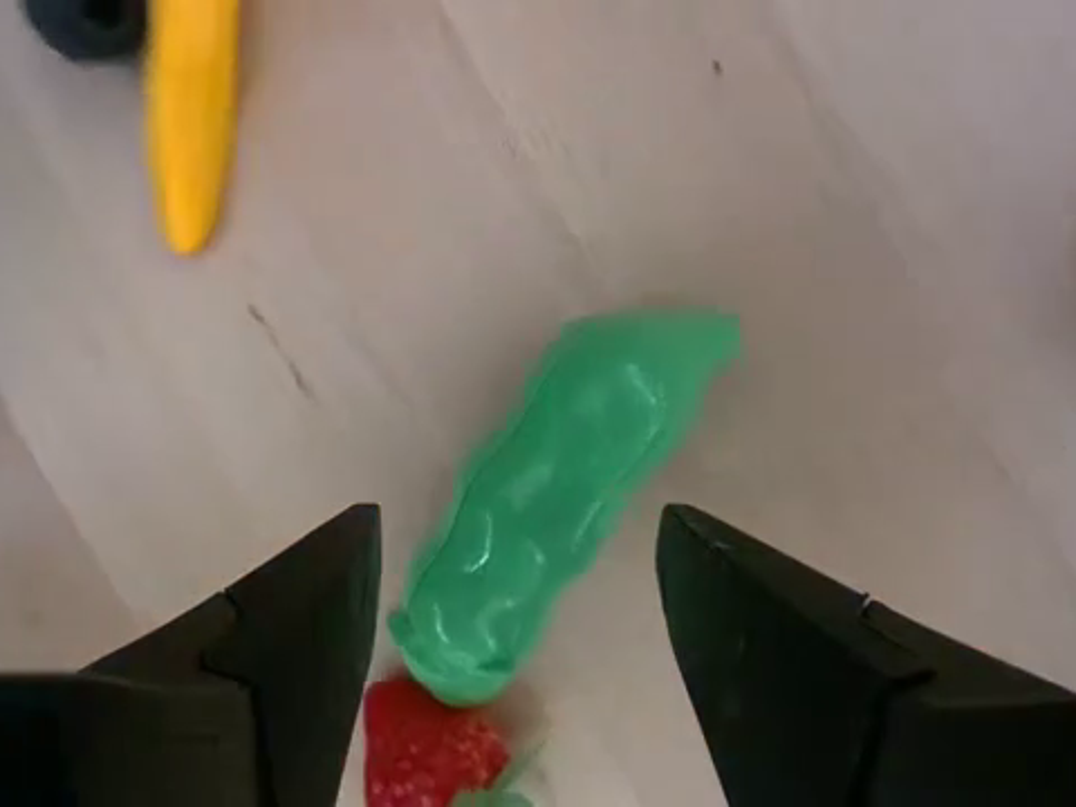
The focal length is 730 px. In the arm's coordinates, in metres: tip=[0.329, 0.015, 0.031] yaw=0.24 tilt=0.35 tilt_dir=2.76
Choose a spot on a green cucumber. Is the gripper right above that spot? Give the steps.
Green cucumber: at (554, 505)
Spot straight below the gripper: (538, 517)
Offset right in the picture ≈ 0.003 m
Offset up in the picture ≈ 0.002 m
Picture right, in the arm's axes = (cos(yaw), sin(yaw)) = (cos(0.24), sin(0.24)) = (0.971, 0.238)
Picture up, in the arm's axes = (-sin(yaw), cos(yaw)) = (-0.238, 0.971)
Move = offset right × picture right + offset up × picture up = 0.003 × (0.971, 0.238) + 0.002 × (-0.238, 0.971) = (0.002, 0.003) m
Target = tip + move = (0.329, 0.015) + (0.002, 0.003) = (0.331, 0.018) m
Distance to move = √(0.002² + 0.003²) = 0.004 m
Lined up (within 0.02 m)? 0.004 < 0.02, so yes
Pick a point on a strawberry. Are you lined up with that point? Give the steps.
Strawberry: at (431, 745)
Spot straight below the gripper: (538, 517)
Offset right in the picture ≈ -0.021 m
Offset up in the picture ≈ -0.049 m
Picture right, in the arm's axes = (cos(yaw), sin(yaw)) = (cos(0.24), sin(0.24)) = (0.971, 0.238)
Picture up, in the arm's axes = (-sin(yaw), cos(yaw)) = (-0.238, 0.971)
Move = offset right × picture right + offset up × picture up = -0.021 × (0.971, 0.238) + (-0.049) × (-0.238, 0.971) = (-0.009, -0.053) m
Target = tip + move = (0.329, 0.015) + (-0.009, -0.053) = (0.320, -0.038) m
Distance to move = √((-0.009)² + (-0.053)²) = 0.054 m
Lined up (within 0.02 m)? 0.054 ≥ 0.02, so no
